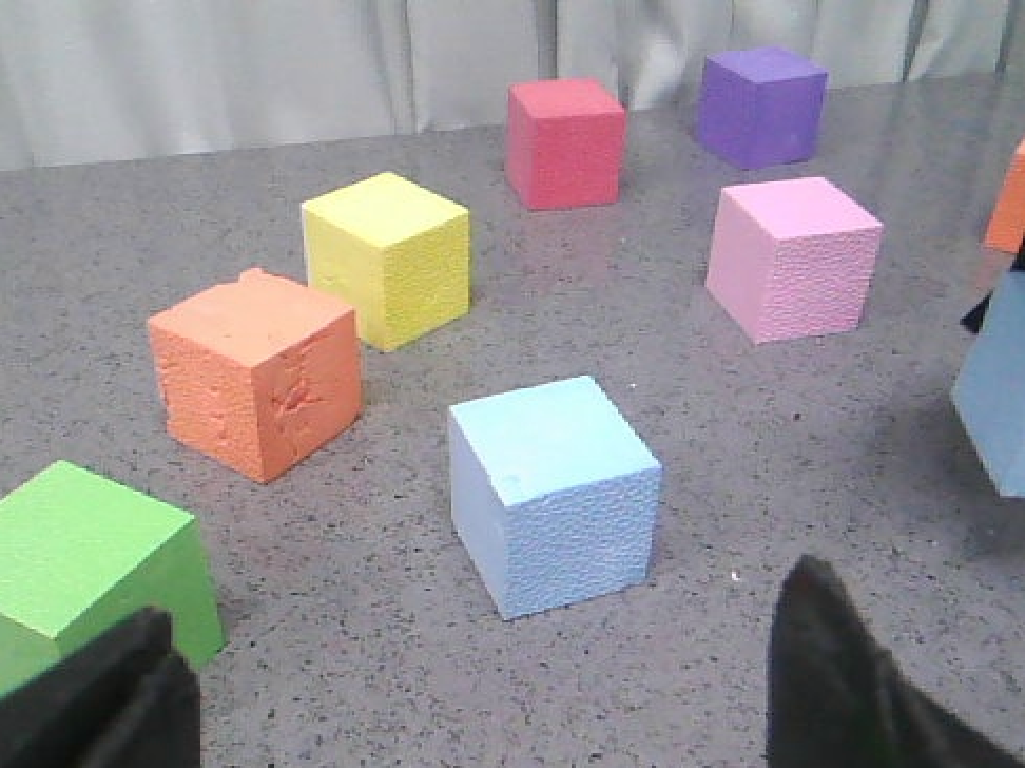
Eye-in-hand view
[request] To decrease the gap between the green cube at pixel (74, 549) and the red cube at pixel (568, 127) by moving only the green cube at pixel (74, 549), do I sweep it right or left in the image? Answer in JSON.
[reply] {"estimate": "right"}
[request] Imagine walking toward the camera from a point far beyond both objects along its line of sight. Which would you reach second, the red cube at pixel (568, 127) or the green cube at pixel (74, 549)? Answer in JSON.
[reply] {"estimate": "the green cube"}
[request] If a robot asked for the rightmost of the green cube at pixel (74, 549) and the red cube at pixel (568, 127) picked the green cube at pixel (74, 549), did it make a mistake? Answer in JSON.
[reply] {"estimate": "yes"}
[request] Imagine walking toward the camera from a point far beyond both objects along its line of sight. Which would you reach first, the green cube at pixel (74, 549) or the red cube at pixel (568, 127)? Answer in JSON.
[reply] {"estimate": "the red cube"}
